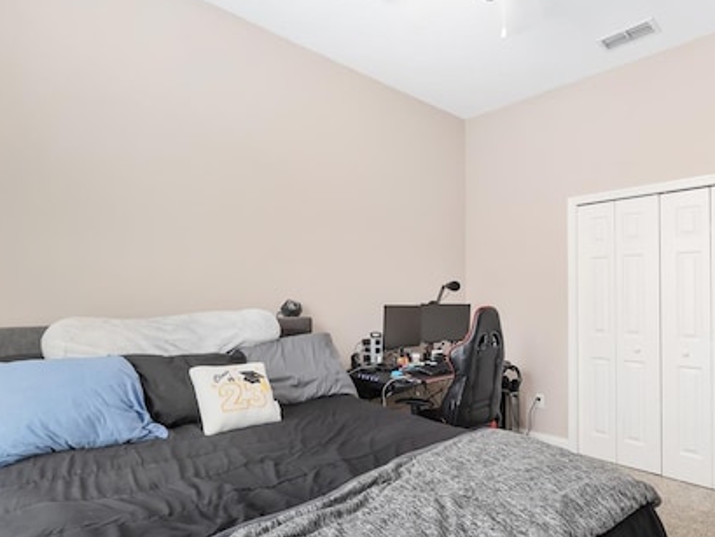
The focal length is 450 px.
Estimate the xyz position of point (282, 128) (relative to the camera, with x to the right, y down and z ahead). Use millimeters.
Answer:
(-469, -926, 3187)

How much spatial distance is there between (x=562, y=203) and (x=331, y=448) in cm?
282

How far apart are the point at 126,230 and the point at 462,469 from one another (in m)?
2.14

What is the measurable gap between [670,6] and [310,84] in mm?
2311

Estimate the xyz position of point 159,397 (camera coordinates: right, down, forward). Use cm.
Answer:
(-80, 54, 196)

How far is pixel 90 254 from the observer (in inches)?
96.9

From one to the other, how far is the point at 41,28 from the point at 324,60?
5.43ft

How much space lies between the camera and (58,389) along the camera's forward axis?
5.71 feet

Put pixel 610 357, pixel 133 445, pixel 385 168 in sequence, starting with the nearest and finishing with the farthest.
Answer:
pixel 133 445
pixel 610 357
pixel 385 168

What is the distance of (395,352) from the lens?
3.53 meters

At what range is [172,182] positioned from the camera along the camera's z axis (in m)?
2.73

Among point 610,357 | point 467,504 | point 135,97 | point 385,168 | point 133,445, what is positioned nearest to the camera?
point 467,504

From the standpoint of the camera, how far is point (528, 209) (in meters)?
3.76

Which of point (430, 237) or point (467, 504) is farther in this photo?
point (430, 237)

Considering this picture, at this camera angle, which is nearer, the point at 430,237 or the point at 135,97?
the point at 135,97

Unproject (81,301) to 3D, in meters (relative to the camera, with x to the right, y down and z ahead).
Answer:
(-1.33, 0.17, 2.42)

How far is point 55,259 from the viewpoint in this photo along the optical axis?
237 centimetres

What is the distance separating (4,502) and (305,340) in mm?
1524

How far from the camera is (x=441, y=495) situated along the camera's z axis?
1.09 meters

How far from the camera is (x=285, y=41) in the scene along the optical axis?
325 centimetres

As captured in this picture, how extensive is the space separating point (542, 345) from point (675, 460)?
1224 mm

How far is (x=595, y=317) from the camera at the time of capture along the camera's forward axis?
10.6 feet

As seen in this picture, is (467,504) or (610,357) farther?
(610,357)
